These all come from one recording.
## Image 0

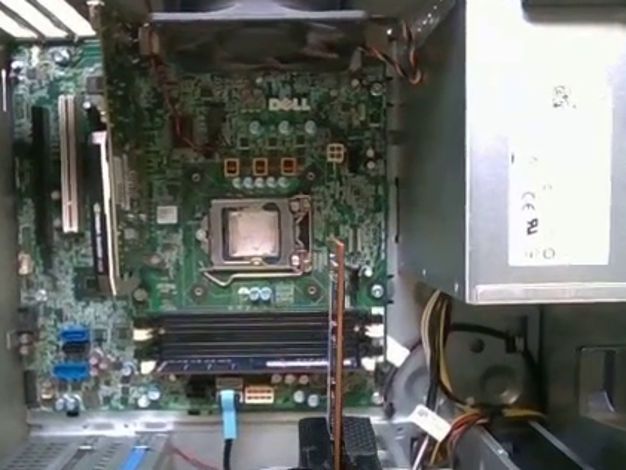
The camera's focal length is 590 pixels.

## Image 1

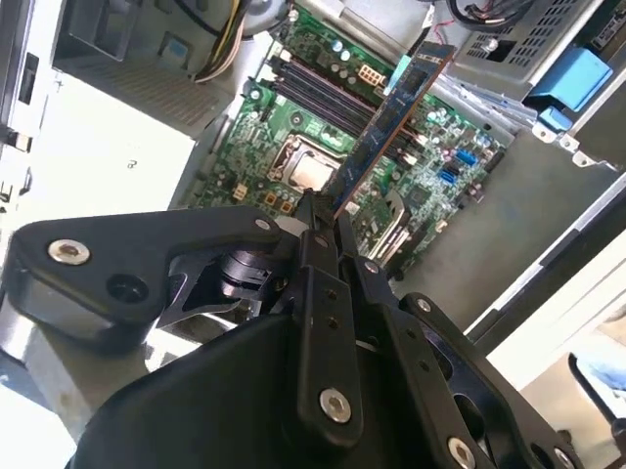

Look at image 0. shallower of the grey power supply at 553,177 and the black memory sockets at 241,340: the grey power supply
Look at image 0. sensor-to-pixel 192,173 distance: 38 cm
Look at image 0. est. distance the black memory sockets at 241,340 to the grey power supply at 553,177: 22 cm
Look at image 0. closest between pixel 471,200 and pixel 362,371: pixel 471,200
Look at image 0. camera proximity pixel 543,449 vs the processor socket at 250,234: pixel 543,449
